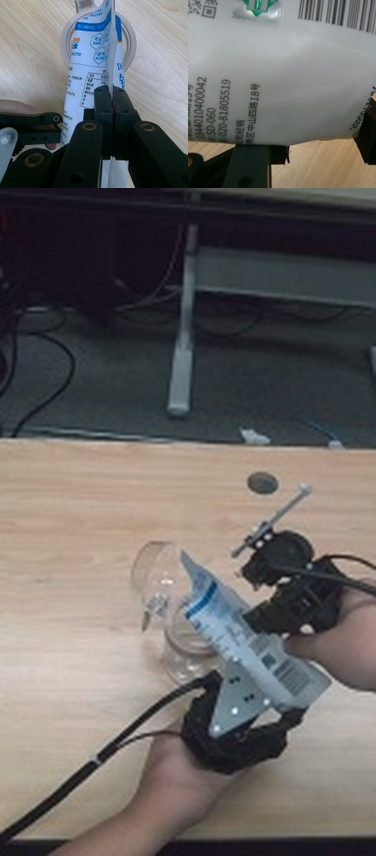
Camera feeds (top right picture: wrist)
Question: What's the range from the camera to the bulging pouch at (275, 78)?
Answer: 5.6 cm.

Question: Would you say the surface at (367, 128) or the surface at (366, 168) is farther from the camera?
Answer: The surface at (366, 168).

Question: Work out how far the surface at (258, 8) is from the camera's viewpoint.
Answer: 5.4 cm.

